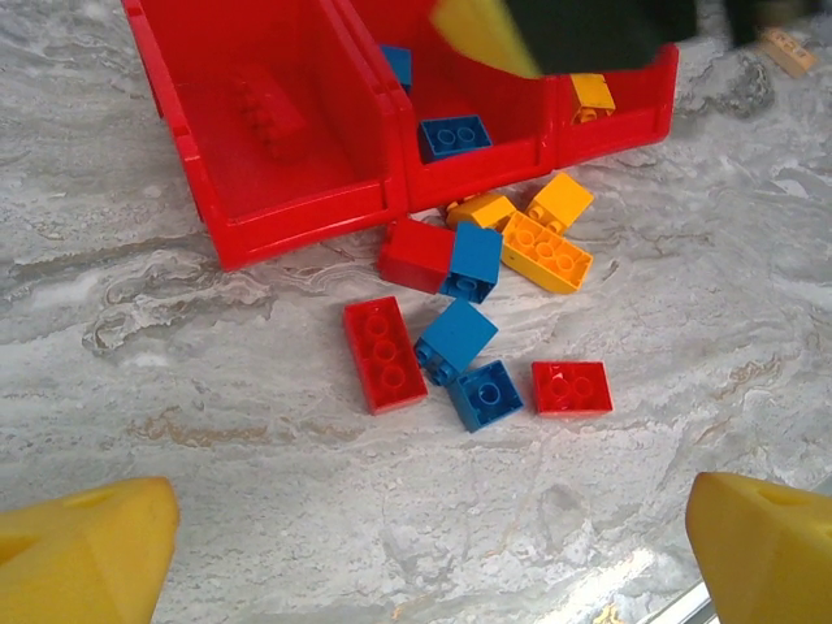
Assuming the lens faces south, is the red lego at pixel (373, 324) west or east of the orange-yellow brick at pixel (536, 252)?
east
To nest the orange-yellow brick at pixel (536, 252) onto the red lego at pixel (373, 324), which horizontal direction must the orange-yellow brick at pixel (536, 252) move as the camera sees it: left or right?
left
